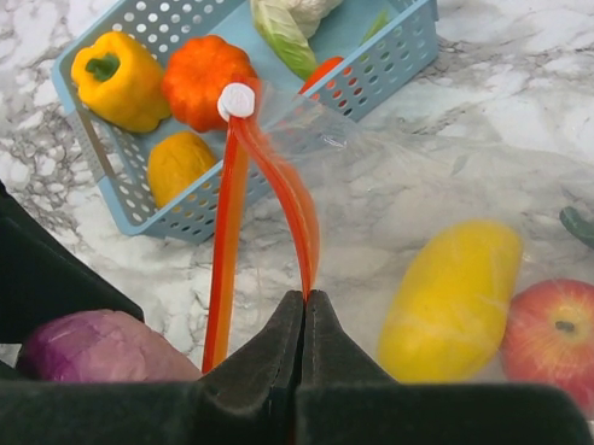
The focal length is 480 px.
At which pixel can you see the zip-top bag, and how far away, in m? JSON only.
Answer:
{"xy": [470, 206], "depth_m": 0.351}

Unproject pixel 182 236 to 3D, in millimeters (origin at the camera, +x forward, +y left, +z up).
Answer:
(399, 94, -12)

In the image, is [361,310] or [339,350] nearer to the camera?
[339,350]

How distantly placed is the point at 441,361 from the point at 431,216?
150mm

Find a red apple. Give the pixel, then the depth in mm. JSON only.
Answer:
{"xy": [571, 344], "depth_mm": 231}

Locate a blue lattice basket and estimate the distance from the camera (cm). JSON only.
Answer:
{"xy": [403, 37], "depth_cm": 34.5}

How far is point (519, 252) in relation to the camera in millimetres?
267

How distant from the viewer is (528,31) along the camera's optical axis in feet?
1.205

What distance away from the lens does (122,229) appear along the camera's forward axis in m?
0.369

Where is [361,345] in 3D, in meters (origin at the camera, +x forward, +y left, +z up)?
(0.358, -0.050, -0.094)

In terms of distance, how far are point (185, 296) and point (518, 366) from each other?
291 millimetres

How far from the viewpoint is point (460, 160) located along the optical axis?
36.3 cm

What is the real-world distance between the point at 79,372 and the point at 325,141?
0.297 meters

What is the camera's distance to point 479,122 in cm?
36.4

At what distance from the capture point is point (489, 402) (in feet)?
0.103

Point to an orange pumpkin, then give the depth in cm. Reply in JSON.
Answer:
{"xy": [207, 77], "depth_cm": 40.3}

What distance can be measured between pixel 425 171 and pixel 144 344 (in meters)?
0.276

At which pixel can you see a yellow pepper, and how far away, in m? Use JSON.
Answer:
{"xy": [120, 77], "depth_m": 0.417}

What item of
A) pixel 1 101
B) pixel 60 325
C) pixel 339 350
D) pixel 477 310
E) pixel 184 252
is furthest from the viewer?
pixel 1 101

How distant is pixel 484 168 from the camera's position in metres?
0.354

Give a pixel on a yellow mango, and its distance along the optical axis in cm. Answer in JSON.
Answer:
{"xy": [452, 297], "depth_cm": 24.0}

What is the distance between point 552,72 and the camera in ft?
1.154

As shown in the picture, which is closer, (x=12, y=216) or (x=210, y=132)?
(x=12, y=216)
